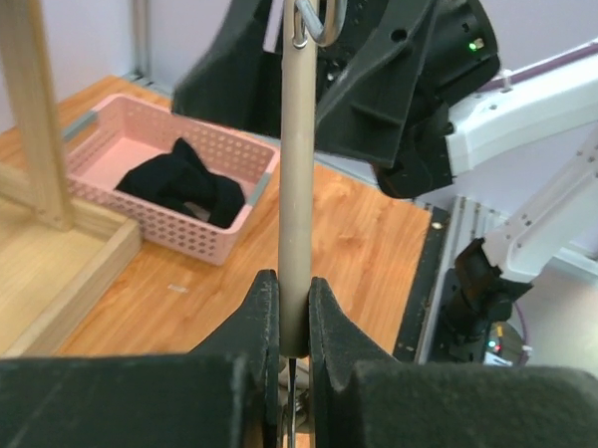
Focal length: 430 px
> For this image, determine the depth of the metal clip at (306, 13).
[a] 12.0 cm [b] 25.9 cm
[a]
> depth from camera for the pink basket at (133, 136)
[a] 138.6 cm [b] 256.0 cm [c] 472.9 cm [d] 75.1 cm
[d]
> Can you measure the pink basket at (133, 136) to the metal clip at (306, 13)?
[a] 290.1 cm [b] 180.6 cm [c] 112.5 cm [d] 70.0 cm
[d]
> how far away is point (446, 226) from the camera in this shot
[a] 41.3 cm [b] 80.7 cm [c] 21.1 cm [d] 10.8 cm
[b]
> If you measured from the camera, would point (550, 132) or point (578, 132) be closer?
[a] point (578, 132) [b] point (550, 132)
[b]
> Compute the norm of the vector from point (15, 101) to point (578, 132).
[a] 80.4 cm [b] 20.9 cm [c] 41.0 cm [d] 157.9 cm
[a]
